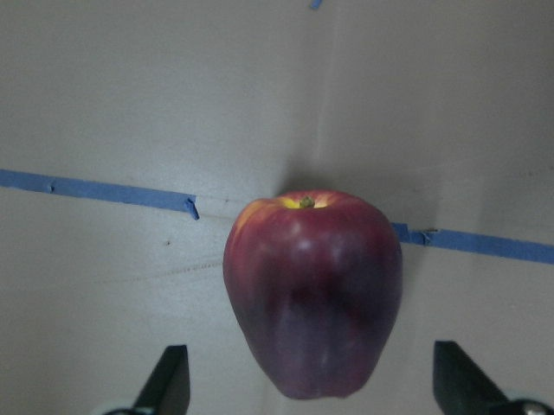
The red apple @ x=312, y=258: offset from the fingertips, in the hand frame? Reply in plain English.
0.000 meters to the right, 0.042 meters up and 0.012 meters back, gripper frame.
